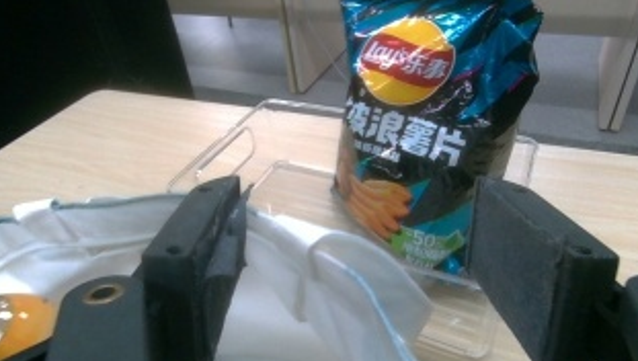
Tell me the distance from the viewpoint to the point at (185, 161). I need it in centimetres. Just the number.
52.1
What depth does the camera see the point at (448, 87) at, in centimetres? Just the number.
28.0
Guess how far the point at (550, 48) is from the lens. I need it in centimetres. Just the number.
204.7
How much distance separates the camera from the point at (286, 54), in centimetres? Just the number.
180.5
